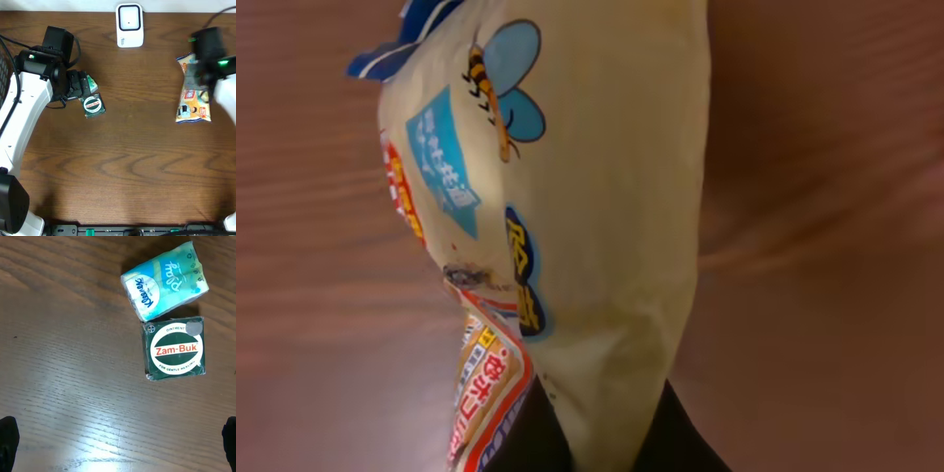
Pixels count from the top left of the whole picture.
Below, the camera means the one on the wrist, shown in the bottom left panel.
Q1. Tell me which way, left or right, the TCP should go for the green Zam-Buk box at [176, 348].
A1. Right.

Q2. What is the lateral distance, with direction, from the gripper tips to the teal tissue pack at [165, 280]?
A2. 4.5 centimetres to the right.

Q3. What is the forward (approach-axis) distance from the jaw tips to the green Zam-Buk box at [176, 348]?
A3. 13.3 centimetres.

Q4. Find the gripper-frame vertical offset from the pointing axis to the teal tissue pack at [165, 280].
A4. 4.6 centimetres up.

